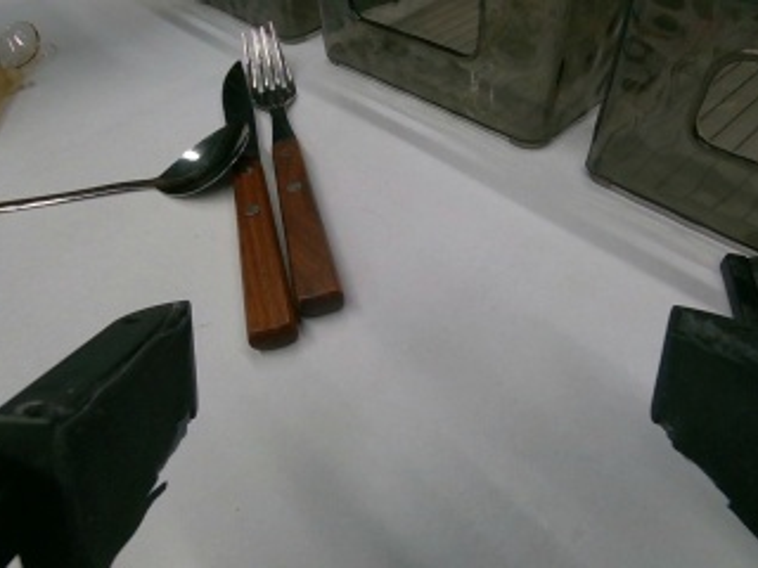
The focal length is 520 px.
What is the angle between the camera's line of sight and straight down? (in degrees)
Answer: 41°
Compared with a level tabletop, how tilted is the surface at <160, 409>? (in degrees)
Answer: 90°
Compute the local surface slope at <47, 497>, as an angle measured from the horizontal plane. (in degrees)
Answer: 52°
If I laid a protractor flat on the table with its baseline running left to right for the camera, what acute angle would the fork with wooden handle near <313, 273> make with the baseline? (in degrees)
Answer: 74°
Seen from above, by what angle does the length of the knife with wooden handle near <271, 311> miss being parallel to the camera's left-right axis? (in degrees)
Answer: 74°
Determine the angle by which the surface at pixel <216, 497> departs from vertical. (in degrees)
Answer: 90°
